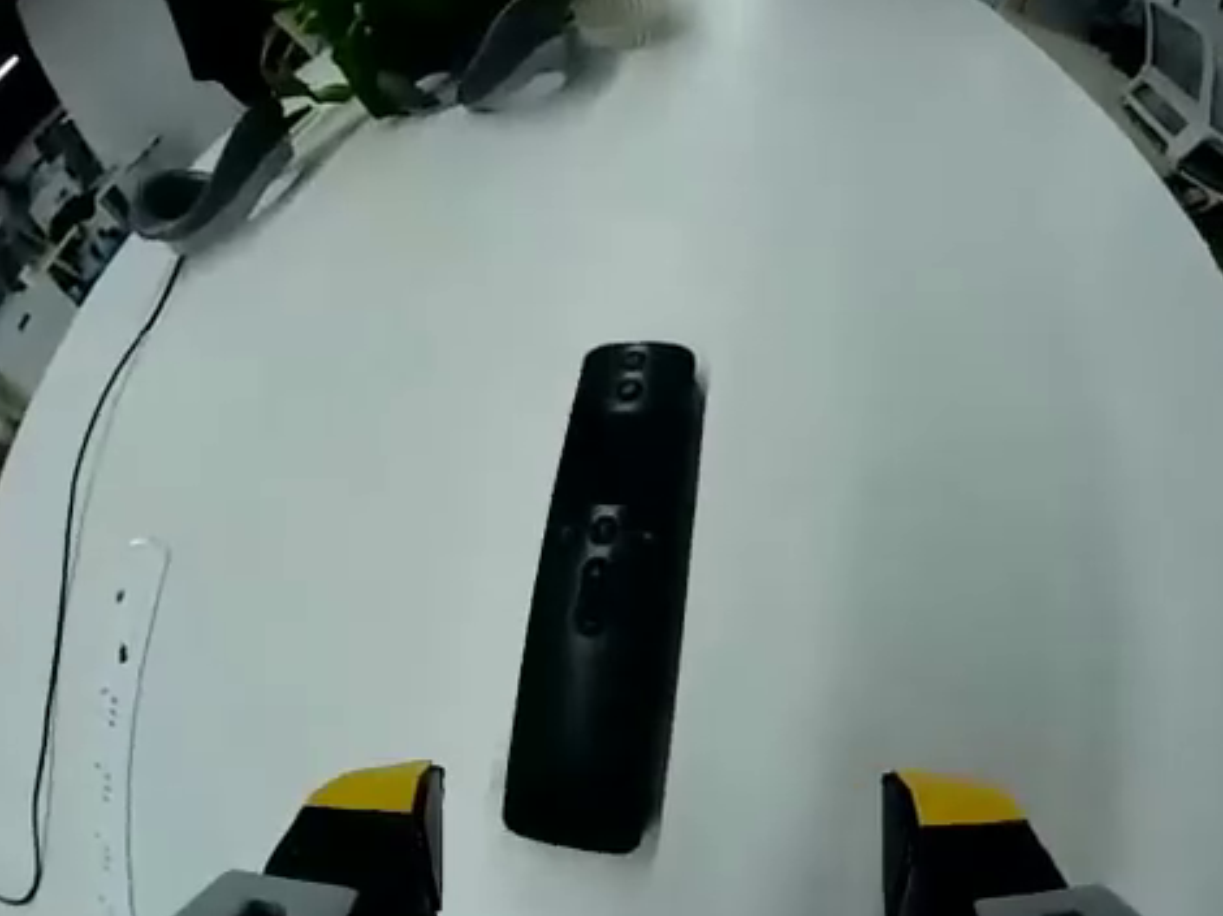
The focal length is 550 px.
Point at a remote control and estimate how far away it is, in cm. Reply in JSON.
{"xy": [610, 599], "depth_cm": 14.6}
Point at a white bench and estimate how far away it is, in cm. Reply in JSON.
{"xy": [979, 355], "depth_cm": 18.0}
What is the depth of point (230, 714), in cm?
15.1
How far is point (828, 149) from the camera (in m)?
0.242
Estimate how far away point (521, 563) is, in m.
0.166
